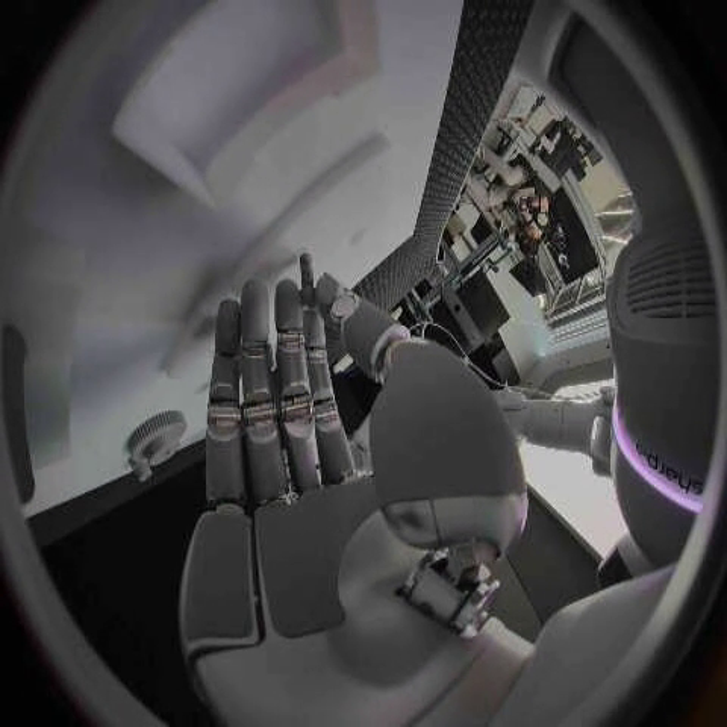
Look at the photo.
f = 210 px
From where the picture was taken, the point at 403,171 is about 4.7 inches away.
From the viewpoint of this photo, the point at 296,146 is 2.4 inches away.
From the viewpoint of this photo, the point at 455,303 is 42.0 inches away.
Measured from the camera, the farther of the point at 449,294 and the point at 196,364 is the point at 449,294.
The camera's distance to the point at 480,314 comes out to 44.2 inches.
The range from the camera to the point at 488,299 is 45.4 inches.
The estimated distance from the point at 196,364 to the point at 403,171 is 7.2 inches.
